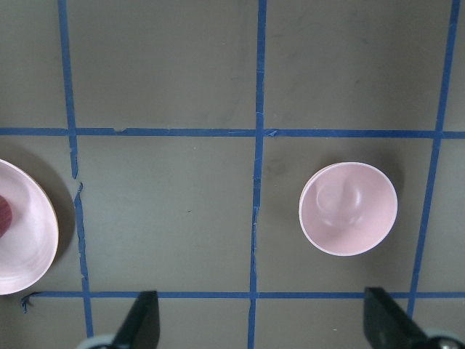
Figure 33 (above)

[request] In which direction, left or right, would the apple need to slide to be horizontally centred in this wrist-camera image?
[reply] Right
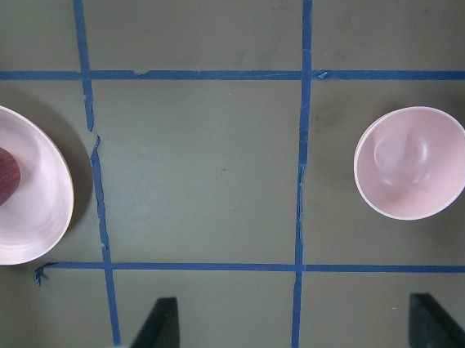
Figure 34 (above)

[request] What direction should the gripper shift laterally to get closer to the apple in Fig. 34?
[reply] Left
